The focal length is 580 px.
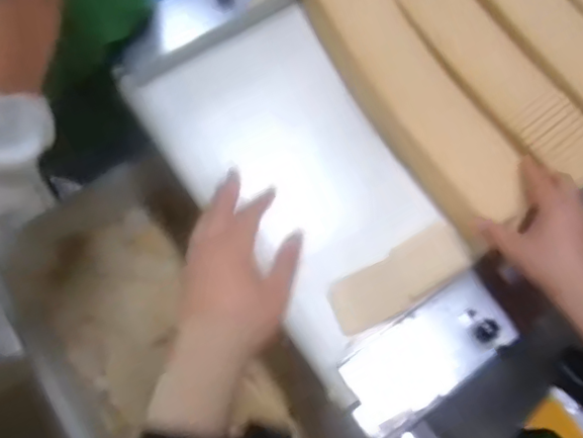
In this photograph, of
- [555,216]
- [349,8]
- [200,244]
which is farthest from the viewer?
[349,8]

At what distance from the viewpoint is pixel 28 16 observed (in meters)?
0.401

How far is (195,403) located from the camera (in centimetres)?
38.7

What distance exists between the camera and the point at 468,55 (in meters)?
0.596

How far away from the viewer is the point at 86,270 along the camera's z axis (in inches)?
39.17

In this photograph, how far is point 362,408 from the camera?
0.545 m

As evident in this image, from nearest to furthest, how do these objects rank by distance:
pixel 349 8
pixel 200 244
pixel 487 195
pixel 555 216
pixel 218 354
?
pixel 218 354
pixel 200 244
pixel 555 216
pixel 487 195
pixel 349 8

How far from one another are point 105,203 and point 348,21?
55.9 centimetres

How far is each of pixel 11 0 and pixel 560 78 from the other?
1.664 feet

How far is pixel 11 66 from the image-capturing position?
1.312ft

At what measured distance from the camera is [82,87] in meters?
0.927

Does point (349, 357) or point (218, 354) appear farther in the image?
point (349, 357)

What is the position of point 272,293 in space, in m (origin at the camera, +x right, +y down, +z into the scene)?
(-0.011, 0.056, 0.430)

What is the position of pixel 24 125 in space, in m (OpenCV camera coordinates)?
(-0.173, -0.061, 0.409)

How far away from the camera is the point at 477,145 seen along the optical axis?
56.1 cm

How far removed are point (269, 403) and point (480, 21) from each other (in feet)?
1.917

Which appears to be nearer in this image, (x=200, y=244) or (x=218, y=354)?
(x=218, y=354)

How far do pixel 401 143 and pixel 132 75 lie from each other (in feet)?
0.992

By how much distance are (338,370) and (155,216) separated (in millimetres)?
549

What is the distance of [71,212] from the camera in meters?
0.990

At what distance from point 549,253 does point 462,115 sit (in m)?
0.172

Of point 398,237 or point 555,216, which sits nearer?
point 555,216

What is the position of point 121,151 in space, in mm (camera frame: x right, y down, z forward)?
(-267, -109, 976)
